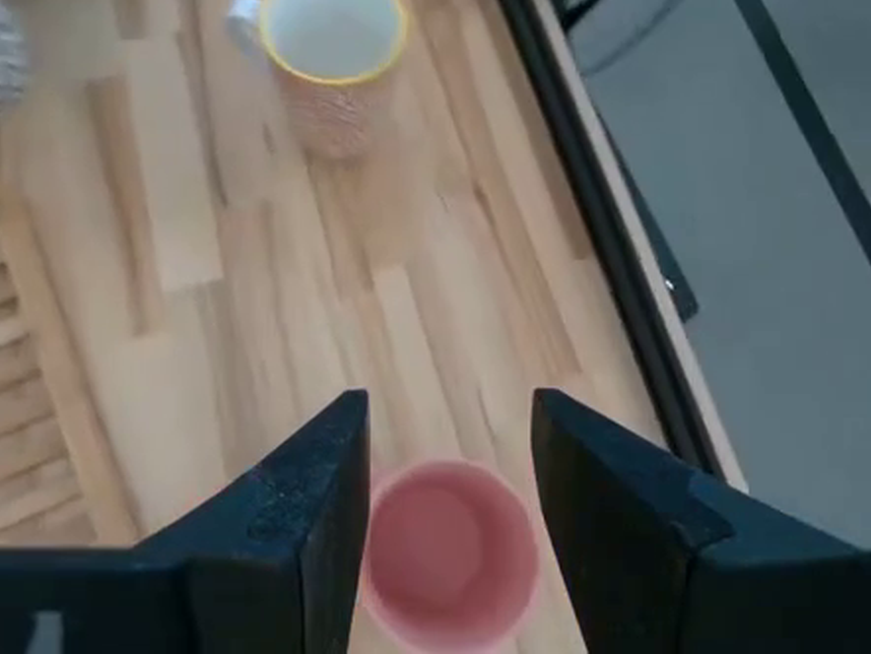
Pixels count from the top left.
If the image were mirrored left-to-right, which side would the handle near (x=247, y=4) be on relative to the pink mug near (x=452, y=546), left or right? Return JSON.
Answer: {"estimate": "right"}
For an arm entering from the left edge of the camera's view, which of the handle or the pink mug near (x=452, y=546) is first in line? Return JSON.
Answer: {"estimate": "the handle"}
